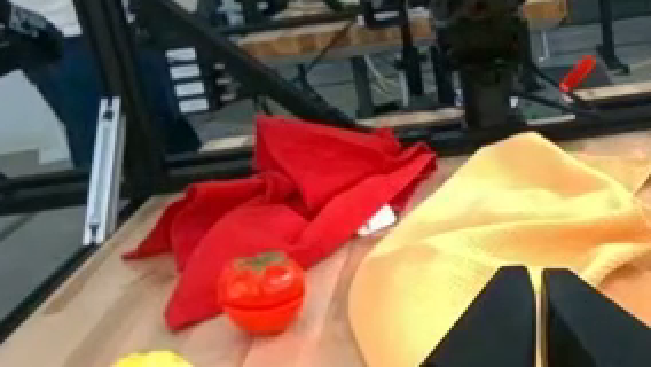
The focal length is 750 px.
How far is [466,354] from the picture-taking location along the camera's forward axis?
7.7 cm

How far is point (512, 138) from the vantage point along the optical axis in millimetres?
669

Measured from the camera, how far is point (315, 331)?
49.1cm

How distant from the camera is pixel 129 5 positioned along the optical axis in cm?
78.2

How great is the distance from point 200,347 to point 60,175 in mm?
435

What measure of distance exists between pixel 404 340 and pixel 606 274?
4.49 inches

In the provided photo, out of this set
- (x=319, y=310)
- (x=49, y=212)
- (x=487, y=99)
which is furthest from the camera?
(x=49, y=212)

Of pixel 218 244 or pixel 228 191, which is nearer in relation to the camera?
pixel 218 244

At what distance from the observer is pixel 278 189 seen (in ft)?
2.17

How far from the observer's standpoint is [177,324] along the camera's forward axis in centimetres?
53.5

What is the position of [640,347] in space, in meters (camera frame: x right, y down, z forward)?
(0.033, 0.018, 0.075)

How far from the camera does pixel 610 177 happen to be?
604 millimetres

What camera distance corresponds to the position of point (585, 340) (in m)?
0.08

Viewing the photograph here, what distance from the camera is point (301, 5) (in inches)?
81.11

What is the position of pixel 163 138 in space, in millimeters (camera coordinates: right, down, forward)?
(-161, -47, 824)

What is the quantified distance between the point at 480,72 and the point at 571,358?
663 mm

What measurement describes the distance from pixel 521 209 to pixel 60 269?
401 millimetres

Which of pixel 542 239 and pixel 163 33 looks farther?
pixel 163 33

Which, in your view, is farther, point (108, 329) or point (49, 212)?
point (49, 212)

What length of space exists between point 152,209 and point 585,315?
723mm

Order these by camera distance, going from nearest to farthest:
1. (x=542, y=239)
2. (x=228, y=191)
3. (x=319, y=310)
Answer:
(x=542, y=239) < (x=319, y=310) < (x=228, y=191)

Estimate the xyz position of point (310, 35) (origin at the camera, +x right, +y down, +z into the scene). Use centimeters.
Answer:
(-2.7, -35.0, 180.7)

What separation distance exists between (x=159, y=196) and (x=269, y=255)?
34.0cm
